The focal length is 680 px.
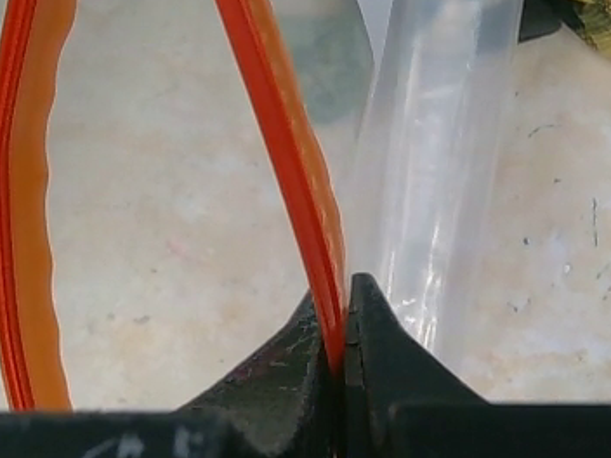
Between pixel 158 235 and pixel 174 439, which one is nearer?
pixel 174 439

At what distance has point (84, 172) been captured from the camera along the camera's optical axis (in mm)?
325

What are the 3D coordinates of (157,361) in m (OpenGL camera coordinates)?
(-0.068, -0.061, -0.326)

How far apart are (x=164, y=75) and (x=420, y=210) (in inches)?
5.46

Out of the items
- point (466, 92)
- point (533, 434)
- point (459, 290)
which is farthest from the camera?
point (459, 290)

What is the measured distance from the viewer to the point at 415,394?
0.262 feet

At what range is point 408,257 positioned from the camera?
12.84 inches

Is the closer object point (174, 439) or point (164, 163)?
point (174, 439)

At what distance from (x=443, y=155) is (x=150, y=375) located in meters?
0.172

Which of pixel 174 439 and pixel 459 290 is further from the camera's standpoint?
pixel 459 290

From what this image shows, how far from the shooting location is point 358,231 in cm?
32.5

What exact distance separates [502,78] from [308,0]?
102 mm

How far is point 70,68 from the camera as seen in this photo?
32.5 centimetres

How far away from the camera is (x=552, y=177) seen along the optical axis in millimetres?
339

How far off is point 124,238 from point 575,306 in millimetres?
225

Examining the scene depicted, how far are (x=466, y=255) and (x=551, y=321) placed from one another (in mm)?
56

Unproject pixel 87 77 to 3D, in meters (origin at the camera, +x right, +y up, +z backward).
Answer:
(-0.102, 0.072, -0.325)

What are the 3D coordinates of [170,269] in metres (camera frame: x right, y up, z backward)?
(-0.062, -0.019, -0.327)

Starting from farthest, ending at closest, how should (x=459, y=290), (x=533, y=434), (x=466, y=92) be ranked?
(x=459, y=290) > (x=466, y=92) > (x=533, y=434)

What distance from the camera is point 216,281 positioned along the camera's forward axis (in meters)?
0.328

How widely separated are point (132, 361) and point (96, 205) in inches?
2.92

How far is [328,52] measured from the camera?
0.325 metres

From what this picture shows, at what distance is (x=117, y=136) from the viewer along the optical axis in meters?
0.326
